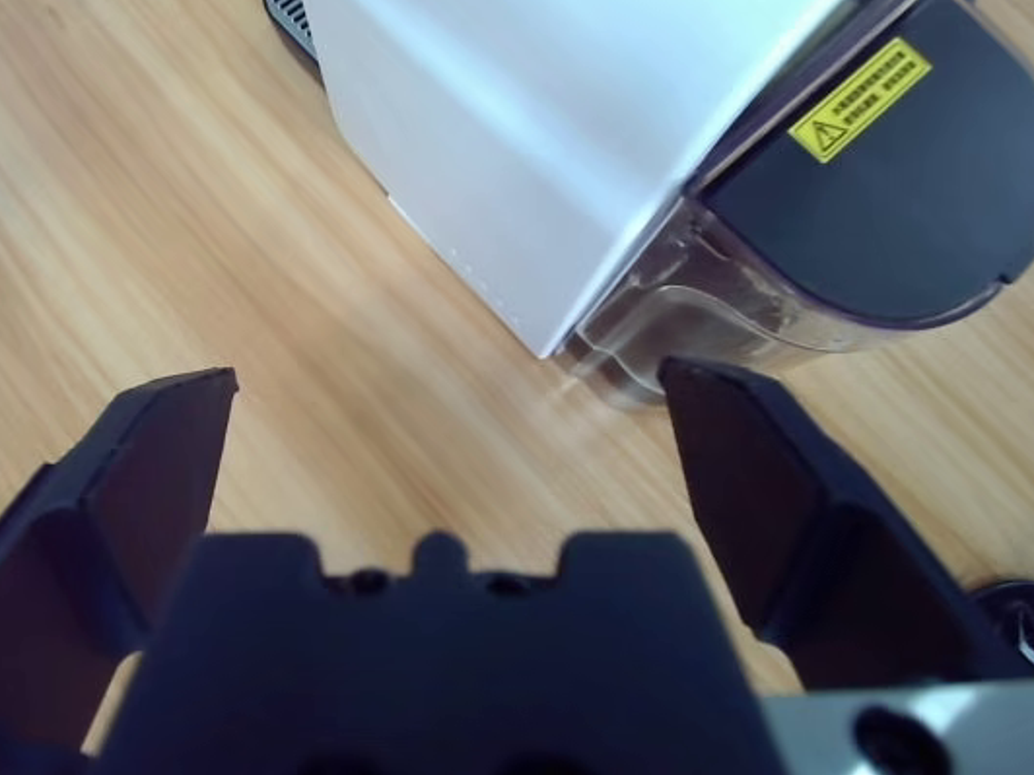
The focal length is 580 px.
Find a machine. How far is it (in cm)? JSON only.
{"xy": [578, 80], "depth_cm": 14.5}
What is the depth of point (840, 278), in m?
0.139
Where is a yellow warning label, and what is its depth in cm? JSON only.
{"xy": [860, 100], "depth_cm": 14.8}
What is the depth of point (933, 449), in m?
0.303
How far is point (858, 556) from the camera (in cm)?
7.5
